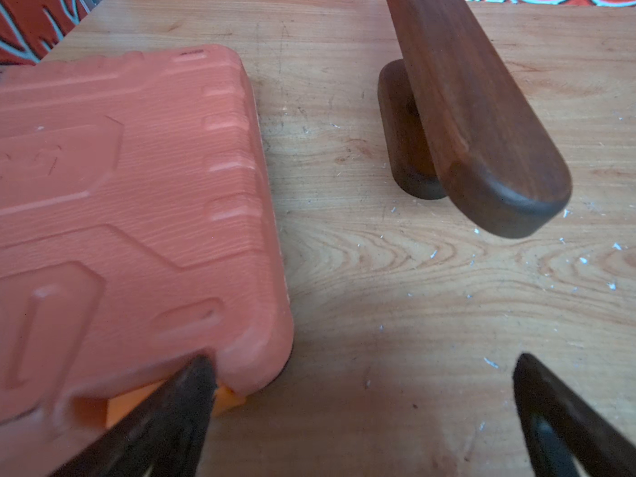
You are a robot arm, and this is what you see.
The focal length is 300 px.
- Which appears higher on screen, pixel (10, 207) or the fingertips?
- pixel (10, 207)
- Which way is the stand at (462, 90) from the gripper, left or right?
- right
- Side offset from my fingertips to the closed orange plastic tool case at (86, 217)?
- left by 10.7 cm
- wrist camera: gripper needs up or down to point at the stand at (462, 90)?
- up
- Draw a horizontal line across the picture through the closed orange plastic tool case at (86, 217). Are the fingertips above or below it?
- below
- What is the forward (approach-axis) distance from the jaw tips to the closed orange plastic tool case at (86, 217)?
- 4.0 cm
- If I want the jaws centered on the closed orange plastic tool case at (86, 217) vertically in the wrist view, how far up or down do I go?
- up by 2.8 cm
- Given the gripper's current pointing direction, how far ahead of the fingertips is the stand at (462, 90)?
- 6.7 cm
